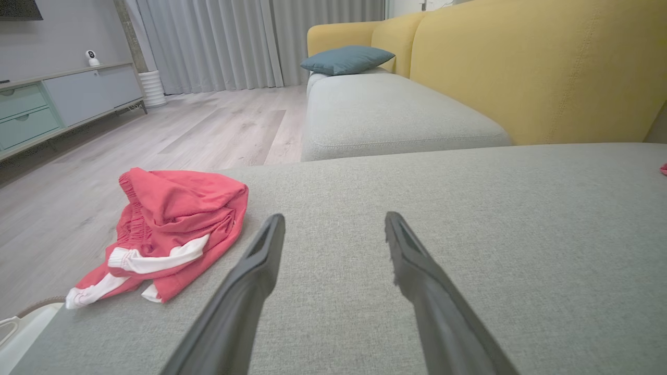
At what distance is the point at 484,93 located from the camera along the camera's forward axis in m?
0.817

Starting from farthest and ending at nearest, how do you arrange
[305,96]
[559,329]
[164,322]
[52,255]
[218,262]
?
1. [305,96]
2. [52,255]
3. [218,262]
4. [164,322]
5. [559,329]

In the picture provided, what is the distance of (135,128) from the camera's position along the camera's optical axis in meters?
2.126

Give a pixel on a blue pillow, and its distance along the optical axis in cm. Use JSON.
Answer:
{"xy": [347, 59], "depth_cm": 158.8}

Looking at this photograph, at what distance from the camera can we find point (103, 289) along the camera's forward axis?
235 millimetres

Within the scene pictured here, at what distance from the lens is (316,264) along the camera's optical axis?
25.1 cm

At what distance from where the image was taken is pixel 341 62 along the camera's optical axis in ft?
5.096

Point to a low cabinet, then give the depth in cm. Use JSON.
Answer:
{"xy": [62, 101], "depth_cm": 166.2}

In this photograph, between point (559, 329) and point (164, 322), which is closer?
point (559, 329)

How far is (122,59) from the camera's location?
8.660 ft

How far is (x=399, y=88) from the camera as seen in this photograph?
104.2cm

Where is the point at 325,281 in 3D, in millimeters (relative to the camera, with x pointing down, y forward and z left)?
(76, 234, 7)

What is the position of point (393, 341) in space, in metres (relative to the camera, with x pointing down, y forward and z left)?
(0.108, 0.189, -0.045)

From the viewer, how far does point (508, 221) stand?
27.8 cm

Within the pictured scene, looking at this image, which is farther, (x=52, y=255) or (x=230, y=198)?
(x=52, y=255)

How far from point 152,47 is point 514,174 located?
427.6 centimetres

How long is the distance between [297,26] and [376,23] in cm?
121.0

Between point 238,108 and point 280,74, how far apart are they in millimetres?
1246

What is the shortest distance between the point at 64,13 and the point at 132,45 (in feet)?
2.007
